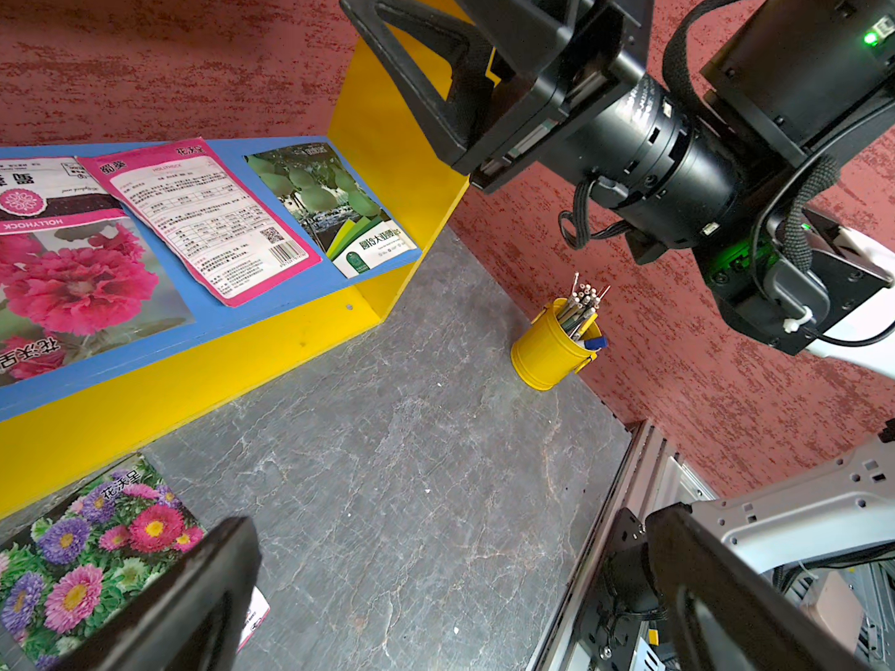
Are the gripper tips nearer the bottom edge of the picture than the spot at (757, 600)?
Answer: no
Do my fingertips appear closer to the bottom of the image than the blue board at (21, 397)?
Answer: yes
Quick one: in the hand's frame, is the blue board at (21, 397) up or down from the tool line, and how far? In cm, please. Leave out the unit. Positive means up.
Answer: -6.4
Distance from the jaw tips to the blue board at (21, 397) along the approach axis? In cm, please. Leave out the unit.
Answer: 12.3
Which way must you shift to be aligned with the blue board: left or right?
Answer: left
